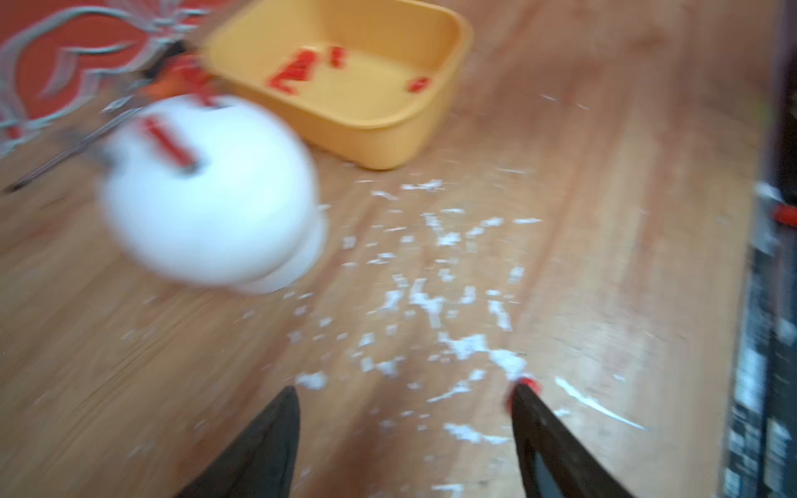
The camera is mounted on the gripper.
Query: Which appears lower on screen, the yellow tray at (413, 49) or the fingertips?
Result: the fingertips
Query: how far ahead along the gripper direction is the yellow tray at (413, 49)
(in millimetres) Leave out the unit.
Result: 304
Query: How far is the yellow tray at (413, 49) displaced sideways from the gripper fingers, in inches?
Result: 0.4 right
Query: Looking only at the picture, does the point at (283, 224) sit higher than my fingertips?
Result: yes
